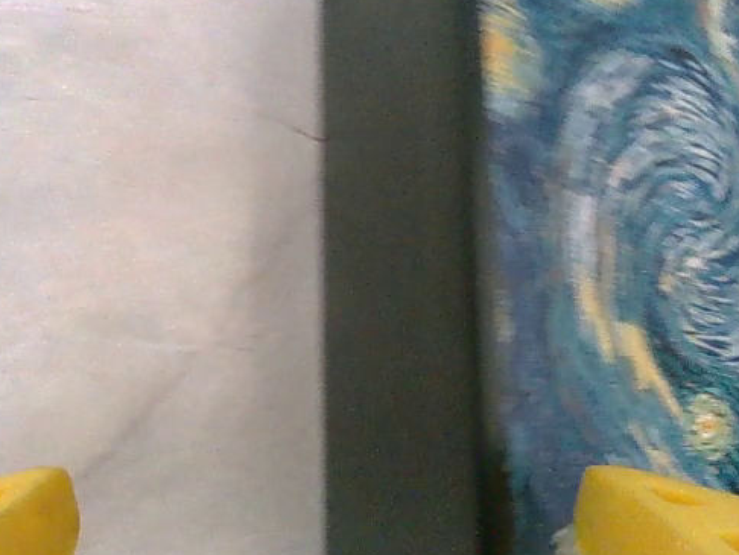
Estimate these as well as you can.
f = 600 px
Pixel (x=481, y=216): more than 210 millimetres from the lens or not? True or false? false
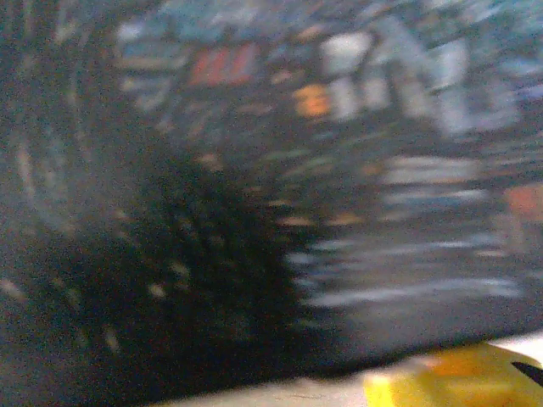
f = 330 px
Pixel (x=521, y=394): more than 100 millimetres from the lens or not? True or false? false
